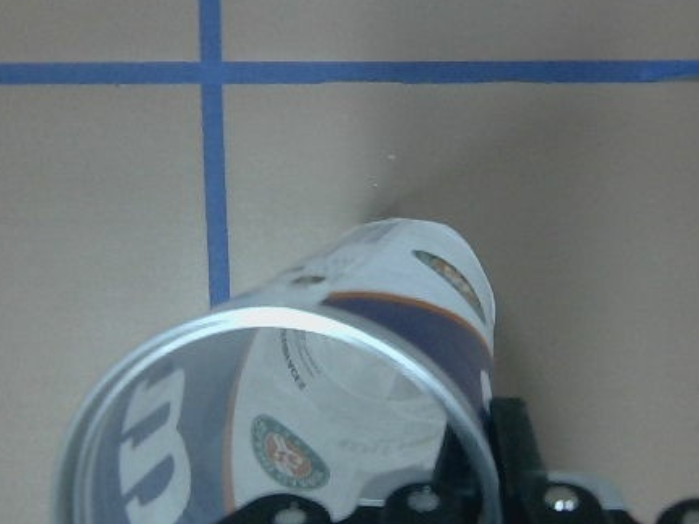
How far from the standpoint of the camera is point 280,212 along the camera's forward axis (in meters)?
0.35

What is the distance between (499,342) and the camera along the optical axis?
1.135 feet

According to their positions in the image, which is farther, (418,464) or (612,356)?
(612,356)

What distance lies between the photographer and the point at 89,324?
37.2 centimetres

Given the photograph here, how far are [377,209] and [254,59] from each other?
86 mm

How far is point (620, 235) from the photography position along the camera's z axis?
1.088 feet

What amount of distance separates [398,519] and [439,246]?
183 mm

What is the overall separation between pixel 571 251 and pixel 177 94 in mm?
192

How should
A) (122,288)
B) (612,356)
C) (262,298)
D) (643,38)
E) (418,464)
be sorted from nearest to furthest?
(418,464), (262,298), (643,38), (612,356), (122,288)

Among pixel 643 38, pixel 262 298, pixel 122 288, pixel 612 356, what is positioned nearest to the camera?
pixel 262 298

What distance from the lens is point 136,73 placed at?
351mm

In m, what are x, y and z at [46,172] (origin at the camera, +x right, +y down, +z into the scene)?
(-0.138, -0.041, 0.364)

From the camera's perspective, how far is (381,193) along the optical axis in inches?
13.53

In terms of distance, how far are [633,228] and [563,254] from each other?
0.03 meters

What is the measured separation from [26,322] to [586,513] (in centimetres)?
32.6

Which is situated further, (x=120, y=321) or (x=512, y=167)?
(x=120, y=321)

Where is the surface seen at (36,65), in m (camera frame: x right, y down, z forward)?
(-0.140, -0.089, 0.357)

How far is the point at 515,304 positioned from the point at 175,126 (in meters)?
0.17

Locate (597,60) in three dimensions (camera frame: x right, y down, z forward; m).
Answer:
(0.109, -0.088, 0.322)

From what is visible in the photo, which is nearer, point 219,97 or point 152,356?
point 152,356

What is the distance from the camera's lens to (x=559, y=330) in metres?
0.34

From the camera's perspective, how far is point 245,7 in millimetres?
340

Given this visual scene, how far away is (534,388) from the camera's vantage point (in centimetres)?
34.7
